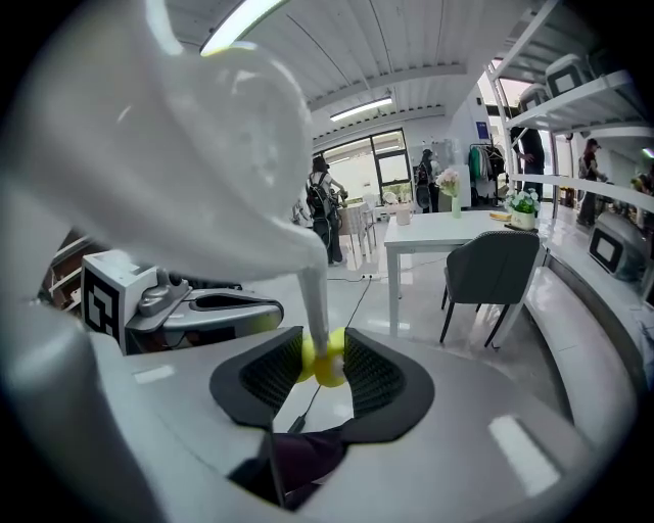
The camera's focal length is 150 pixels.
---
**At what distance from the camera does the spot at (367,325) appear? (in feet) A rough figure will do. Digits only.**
4

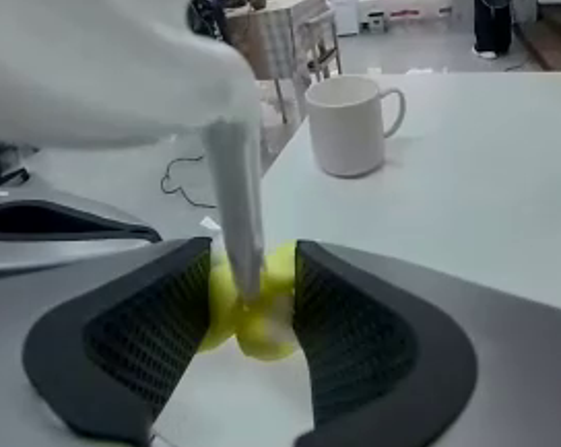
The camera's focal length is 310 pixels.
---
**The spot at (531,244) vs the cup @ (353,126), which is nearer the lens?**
spot at (531,244)

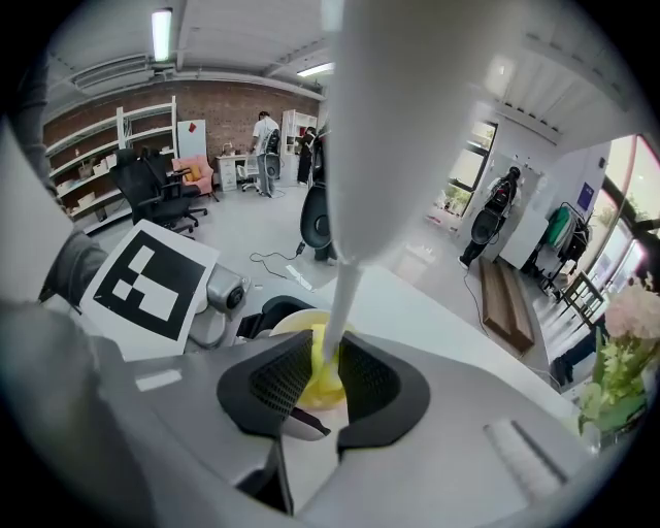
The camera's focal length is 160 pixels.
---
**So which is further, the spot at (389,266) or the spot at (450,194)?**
spot at (450,194)

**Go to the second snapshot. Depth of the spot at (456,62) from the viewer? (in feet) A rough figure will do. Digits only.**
7

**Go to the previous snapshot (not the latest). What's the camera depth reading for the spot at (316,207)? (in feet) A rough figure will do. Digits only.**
1

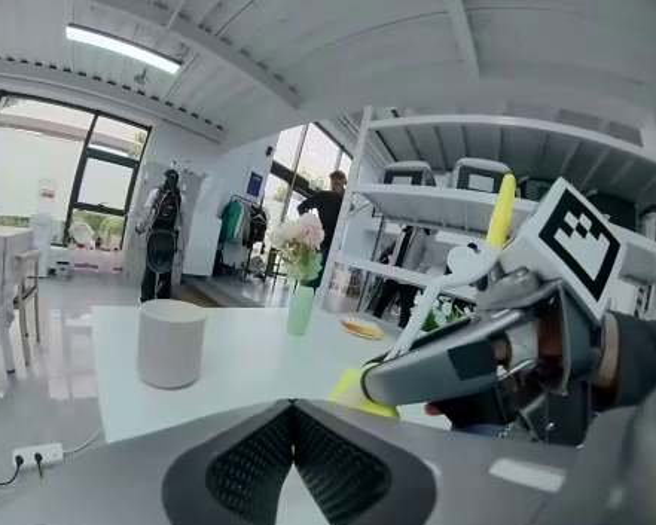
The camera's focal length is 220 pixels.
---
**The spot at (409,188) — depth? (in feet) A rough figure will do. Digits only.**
4

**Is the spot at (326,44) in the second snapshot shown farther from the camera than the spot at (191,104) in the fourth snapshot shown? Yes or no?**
no

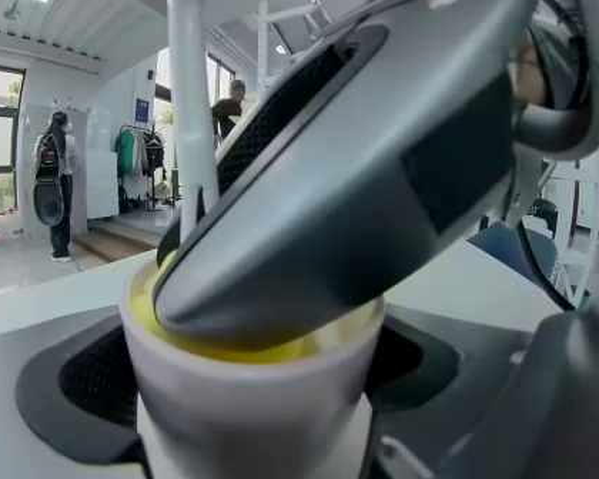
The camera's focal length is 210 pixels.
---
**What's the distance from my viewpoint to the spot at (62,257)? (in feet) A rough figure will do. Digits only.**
5

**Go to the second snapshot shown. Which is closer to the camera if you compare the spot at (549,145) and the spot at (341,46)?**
spot at (549,145)

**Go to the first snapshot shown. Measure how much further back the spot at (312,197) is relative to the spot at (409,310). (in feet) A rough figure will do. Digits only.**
3

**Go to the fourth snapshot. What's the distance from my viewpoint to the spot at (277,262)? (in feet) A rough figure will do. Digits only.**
16

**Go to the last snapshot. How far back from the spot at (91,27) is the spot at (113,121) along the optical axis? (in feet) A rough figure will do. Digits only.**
4

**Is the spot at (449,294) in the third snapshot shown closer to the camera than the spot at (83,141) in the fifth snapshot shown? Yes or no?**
yes

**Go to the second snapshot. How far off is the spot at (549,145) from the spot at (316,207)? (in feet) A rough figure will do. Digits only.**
1

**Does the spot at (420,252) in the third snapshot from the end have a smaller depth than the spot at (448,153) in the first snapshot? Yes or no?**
yes

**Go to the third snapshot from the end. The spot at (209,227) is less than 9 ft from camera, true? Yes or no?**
yes

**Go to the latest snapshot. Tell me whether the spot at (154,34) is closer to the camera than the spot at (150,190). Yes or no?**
yes

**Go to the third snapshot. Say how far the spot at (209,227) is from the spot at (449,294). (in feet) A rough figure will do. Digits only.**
10

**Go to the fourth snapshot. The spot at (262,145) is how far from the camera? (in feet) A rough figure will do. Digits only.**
14

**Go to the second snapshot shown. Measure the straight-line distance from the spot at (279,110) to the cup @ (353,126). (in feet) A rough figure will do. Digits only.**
6

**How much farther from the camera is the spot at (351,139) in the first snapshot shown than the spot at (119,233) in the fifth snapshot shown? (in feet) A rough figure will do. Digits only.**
6

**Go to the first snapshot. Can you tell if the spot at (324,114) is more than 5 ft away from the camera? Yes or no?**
yes

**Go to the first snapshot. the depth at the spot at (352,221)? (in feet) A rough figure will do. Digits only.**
7

